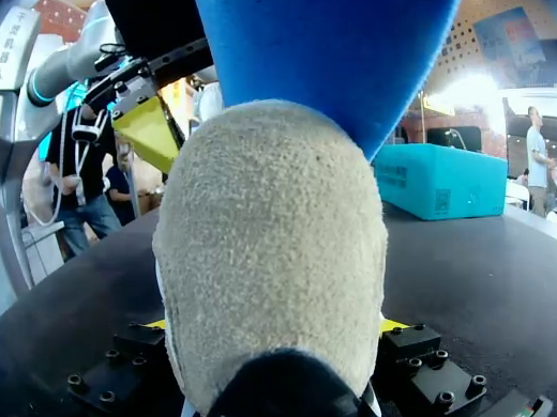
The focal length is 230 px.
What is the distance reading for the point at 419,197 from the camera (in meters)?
0.374

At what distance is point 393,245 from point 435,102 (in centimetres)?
644.1

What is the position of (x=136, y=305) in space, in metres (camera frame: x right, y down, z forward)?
(-0.133, 0.086, 0.165)

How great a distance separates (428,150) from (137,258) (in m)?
0.505

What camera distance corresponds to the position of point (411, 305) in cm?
14.8

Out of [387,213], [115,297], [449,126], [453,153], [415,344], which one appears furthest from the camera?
[449,126]

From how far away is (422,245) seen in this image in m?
0.257

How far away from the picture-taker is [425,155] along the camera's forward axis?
1.120 ft

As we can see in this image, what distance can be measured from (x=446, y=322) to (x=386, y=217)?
0.288 metres

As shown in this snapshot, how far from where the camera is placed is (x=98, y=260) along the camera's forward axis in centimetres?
26.5

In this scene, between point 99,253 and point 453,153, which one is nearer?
point 99,253

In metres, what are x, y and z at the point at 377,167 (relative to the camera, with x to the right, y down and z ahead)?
(0.259, -0.113, 0.547)

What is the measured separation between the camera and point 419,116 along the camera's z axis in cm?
486.8

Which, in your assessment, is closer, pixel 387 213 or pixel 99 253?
pixel 99 253

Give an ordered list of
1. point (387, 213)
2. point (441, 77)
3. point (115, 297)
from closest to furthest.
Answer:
point (115, 297) → point (387, 213) → point (441, 77)

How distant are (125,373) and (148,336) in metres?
0.021

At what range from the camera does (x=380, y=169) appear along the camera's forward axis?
0.525 meters

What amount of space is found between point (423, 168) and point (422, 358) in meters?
0.391

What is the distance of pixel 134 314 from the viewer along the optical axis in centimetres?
15.1

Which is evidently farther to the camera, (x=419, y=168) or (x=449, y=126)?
(x=449, y=126)

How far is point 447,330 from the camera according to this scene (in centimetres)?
11.0

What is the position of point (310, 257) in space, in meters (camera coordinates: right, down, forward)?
(0.006, 0.009, 0.041)

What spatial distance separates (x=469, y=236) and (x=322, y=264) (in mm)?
375
